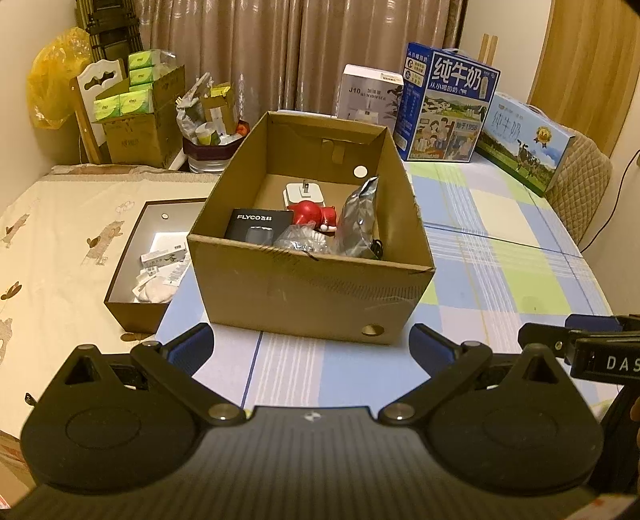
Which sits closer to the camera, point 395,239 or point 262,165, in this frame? point 395,239
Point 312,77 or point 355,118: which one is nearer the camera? point 355,118
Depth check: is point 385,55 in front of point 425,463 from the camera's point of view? no
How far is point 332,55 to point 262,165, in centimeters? 126.2
